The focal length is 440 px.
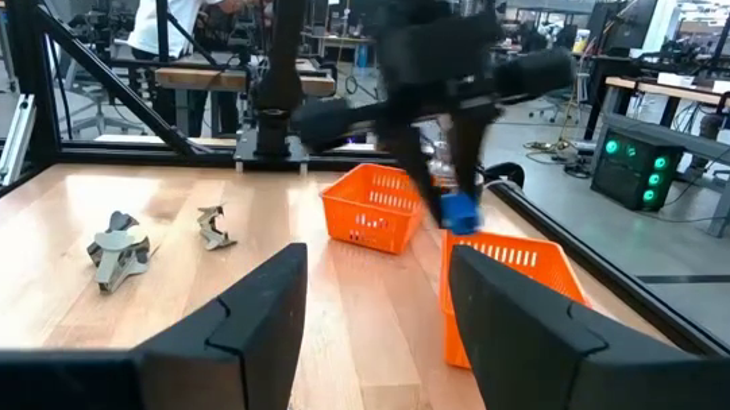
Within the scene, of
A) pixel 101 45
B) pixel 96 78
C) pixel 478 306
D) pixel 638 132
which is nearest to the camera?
pixel 478 306

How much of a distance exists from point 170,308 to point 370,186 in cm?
33.5

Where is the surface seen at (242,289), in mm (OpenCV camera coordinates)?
(-22, 15, 79)

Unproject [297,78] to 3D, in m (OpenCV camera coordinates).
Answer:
(-0.105, -0.195, 0.667)

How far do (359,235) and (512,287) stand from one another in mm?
432

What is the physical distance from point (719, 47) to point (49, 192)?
404.2 centimetres

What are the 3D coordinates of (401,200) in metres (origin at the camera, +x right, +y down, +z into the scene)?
(0.050, -0.007, 0.625)

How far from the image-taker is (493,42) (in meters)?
0.248

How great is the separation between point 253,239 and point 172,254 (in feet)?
0.296

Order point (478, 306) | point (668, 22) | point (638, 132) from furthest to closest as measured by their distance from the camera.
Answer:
point (668, 22)
point (638, 132)
point (478, 306)

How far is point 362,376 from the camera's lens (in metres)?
0.329

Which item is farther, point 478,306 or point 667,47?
point 667,47

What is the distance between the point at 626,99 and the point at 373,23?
12.879 ft

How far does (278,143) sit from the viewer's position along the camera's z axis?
734 millimetres

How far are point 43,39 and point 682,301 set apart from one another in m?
2.520

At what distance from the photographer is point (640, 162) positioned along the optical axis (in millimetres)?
3007

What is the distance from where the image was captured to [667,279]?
2261 mm

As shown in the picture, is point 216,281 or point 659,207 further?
point 659,207

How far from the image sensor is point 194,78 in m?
1.907

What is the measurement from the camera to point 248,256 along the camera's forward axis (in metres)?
0.472

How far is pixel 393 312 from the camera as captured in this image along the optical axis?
0.406 m

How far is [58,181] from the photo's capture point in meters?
0.612

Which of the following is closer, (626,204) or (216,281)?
(216,281)
